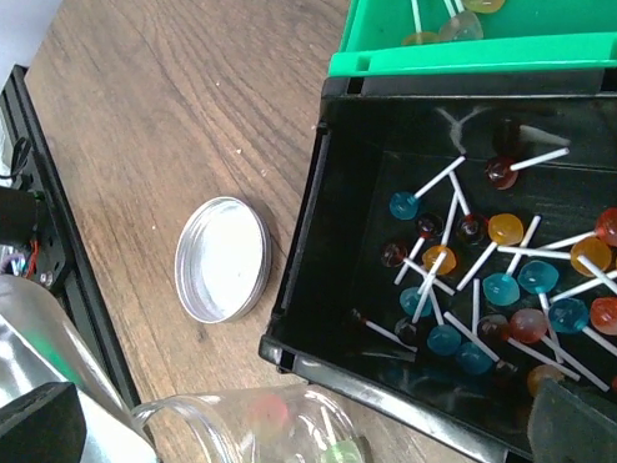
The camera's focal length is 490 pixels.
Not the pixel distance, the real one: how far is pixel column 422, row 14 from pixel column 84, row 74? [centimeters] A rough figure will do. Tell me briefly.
About 43 centimetres.
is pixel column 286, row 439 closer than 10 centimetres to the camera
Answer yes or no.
No
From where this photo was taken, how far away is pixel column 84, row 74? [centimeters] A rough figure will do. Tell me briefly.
Close to 54 centimetres.
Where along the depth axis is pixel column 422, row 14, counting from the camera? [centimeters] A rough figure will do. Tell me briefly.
About 26 centimetres from the camera.
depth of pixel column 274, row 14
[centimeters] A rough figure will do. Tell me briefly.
Roughly 36 centimetres from the viewpoint.
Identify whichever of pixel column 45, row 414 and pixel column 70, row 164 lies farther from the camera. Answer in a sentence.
The more distant is pixel column 70, row 164.
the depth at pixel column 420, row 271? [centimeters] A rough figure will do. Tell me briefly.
Around 24 centimetres.
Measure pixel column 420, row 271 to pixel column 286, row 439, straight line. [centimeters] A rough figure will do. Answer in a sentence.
I'd say 13 centimetres.
